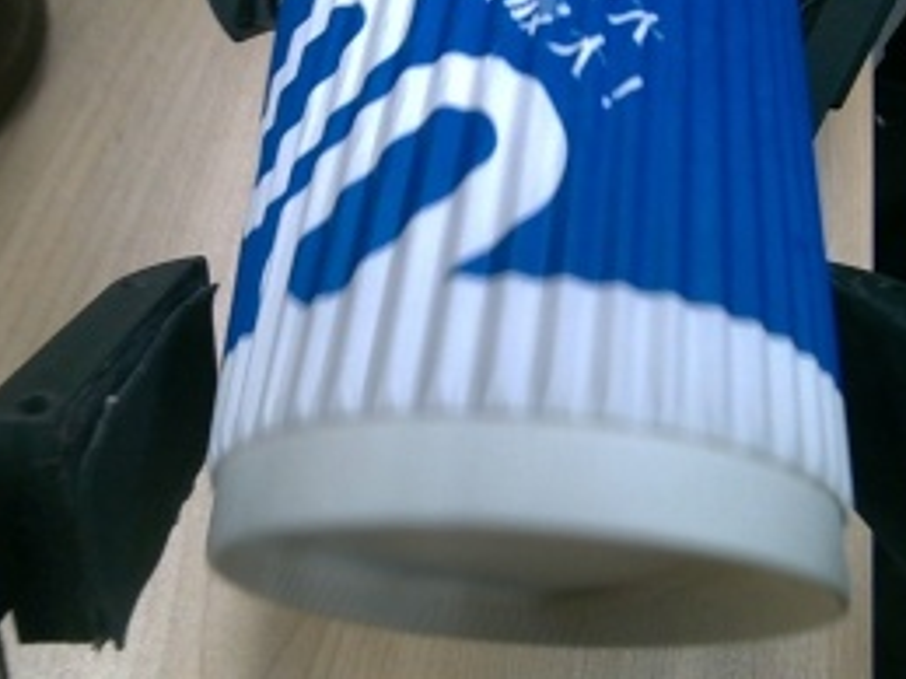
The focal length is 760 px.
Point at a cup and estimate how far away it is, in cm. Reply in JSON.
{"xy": [519, 190], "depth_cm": 5.3}
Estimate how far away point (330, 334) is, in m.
0.06
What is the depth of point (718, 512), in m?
0.06
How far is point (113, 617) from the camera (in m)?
0.07
